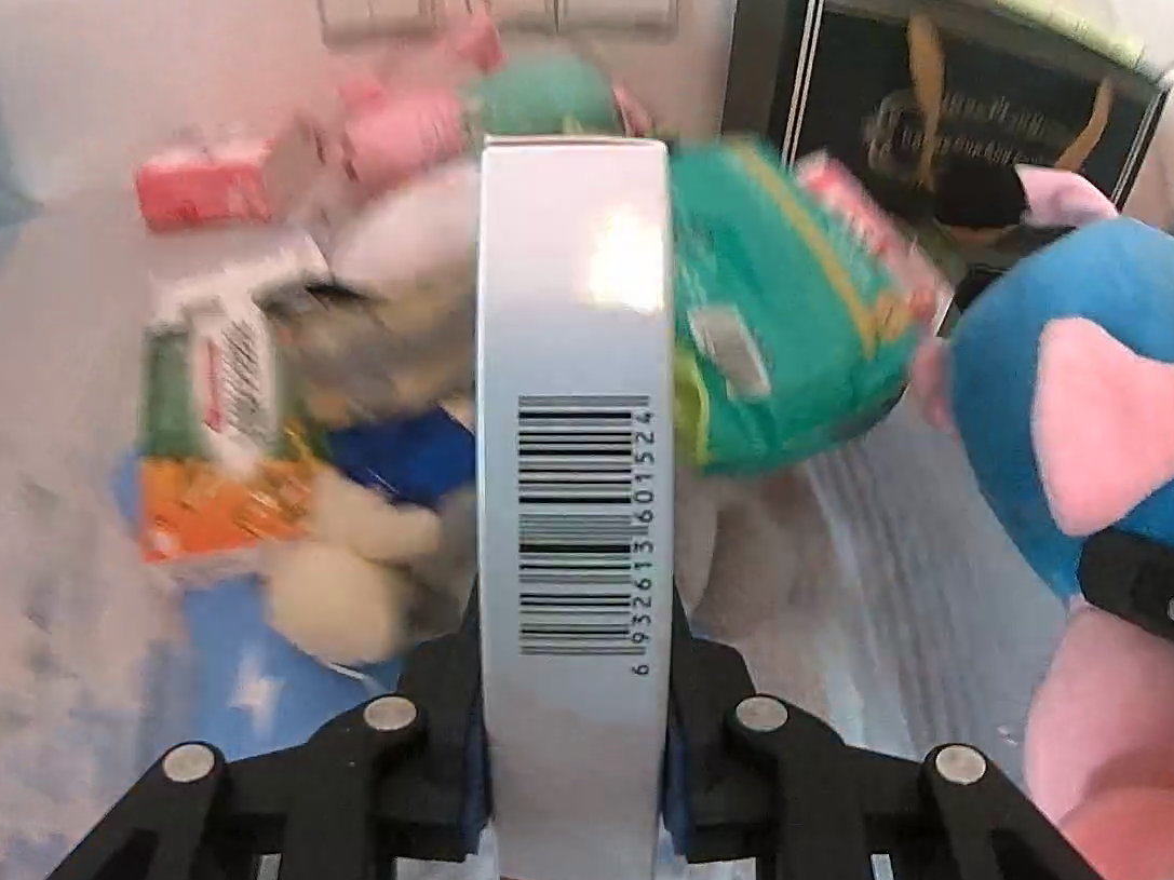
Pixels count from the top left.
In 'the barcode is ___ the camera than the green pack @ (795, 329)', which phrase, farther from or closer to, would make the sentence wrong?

farther from

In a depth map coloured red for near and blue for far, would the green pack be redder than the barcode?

no

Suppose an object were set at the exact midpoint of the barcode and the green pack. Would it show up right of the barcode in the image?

yes

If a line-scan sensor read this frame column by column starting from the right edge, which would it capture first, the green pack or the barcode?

the green pack

